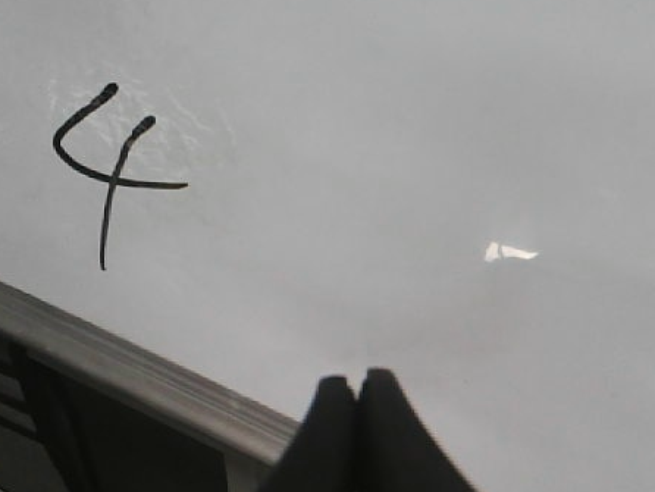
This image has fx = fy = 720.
How far does the spot at [256, 118] lie from the point of view of this shot? (Unit: cm) Leave out the unit.

27.0

Is the gap between the camera and the spot at [572, 72] smaller than 10 cm?

no

which one closer to camera, the spot at [68, 80] or the spot at [478, 207]?

spot at [478, 207]

Where along the depth axis is the spot at [257, 156], counting from the camera? (Unit: cm) Leave out the unit.

27.1

Range to the spot at [134, 159]? (Unit: cm) Leave out the unit.

29.0

If you measured straight from the spot at [256, 118] to the spot at [478, 207] with a ruler, what would you get? (Unit: cm) Leave out the unit.

9.0

How far is the spot at [134, 159] located from the spot at [572, 72]? (Unit: cm) Leave out the unit.

16.9

What's the depth of the spot at [175, 179] in this frame? (Unit: cm) Leave out the unit.

28.4

